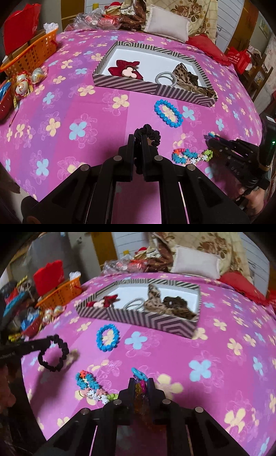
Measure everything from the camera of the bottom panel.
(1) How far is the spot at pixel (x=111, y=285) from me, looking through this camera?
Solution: Estimated at 355 mm.
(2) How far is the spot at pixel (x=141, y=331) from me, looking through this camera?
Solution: Estimated at 196 mm.
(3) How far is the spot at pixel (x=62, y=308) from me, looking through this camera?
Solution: Estimated at 376 mm.
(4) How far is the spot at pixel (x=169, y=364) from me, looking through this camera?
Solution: Estimated at 146 mm.
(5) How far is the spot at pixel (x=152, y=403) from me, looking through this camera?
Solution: Estimated at 74 mm.
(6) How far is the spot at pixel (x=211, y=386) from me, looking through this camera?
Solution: Estimated at 114 mm.
